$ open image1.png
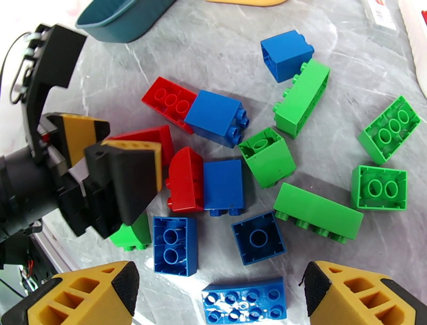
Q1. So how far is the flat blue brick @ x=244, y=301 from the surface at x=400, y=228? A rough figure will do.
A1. 0.14 m

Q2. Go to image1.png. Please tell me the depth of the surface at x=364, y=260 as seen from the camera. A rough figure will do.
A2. 0.14 m

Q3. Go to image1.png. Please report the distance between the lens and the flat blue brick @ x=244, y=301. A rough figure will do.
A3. 0.14 m

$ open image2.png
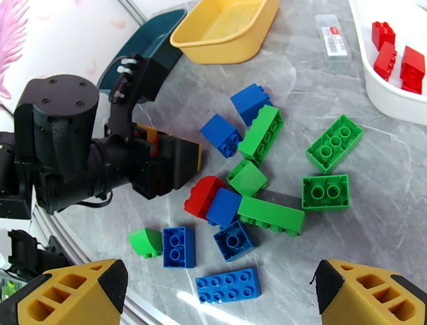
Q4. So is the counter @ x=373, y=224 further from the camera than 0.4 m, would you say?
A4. No

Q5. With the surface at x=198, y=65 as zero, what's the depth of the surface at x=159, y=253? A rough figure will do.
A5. -0.12 m

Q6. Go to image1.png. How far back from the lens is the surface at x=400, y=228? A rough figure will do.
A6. 0.14 m

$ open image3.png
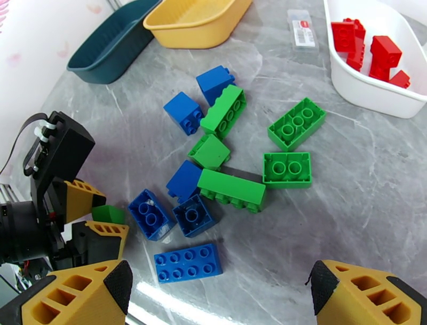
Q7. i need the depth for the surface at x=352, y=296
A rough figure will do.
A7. 0.06 m

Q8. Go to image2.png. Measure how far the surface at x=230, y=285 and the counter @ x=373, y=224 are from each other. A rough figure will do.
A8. 0.16 m

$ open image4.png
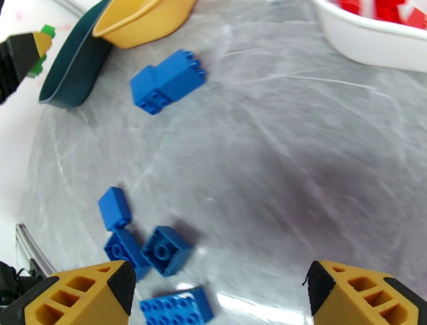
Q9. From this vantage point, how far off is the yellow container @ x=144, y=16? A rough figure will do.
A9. 0.21 m

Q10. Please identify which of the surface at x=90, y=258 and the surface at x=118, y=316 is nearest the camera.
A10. The surface at x=118, y=316

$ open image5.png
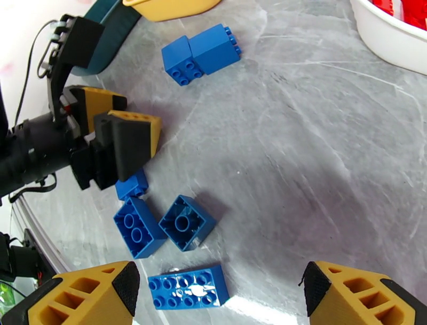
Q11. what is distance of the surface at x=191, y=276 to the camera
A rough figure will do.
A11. 0.15 m

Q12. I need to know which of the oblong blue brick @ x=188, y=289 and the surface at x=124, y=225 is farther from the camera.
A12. The surface at x=124, y=225

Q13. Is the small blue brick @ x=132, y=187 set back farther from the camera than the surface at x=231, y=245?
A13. Yes

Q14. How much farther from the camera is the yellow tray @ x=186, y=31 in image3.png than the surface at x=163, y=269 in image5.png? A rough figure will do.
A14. 0.11 m

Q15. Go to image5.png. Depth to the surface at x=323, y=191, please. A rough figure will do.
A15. 0.15 m

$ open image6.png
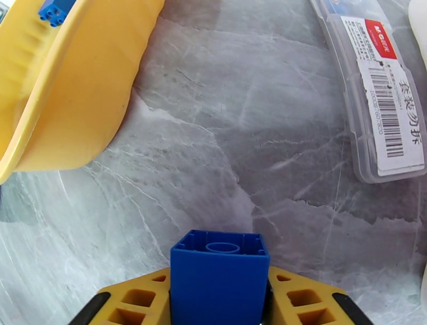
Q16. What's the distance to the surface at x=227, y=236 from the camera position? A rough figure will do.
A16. 0.09 m

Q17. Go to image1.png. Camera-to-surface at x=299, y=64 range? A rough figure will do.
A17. 0.18 m

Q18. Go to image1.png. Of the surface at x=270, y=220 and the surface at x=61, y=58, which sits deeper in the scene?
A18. The surface at x=270, y=220

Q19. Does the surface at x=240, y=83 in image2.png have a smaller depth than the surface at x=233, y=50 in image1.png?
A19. No

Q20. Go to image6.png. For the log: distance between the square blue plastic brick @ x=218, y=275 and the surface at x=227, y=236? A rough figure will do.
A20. 0.03 m

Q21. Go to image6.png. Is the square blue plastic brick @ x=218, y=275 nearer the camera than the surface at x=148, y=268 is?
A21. Yes

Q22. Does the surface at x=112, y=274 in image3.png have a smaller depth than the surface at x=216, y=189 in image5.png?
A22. Yes

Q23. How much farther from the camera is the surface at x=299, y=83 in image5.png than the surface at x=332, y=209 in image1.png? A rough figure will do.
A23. 0.04 m

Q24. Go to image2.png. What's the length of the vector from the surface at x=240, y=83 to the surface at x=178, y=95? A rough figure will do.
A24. 0.11 m

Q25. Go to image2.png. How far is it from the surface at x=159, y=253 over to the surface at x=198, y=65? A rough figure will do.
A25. 0.32 m

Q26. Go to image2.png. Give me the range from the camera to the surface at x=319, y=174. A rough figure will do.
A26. 0.23 m

